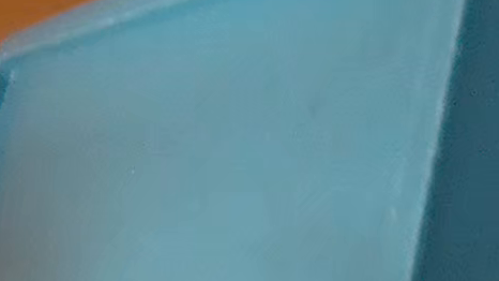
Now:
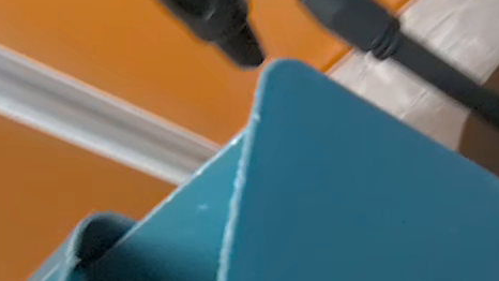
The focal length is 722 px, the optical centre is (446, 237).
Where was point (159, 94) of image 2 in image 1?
out of view
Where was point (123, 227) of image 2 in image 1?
moved
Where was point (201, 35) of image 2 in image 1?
out of view
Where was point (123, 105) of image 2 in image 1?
out of view
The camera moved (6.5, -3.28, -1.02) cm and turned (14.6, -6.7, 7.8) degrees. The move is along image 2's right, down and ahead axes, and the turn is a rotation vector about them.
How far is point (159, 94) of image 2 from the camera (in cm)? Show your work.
Same point in image 1: out of view, so can't triangulate
Depth ≈ 78.7 cm
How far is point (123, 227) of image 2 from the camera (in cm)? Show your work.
Same point in image 1: it moved, so can't triangulate
Depth ≈ 19.5 cm
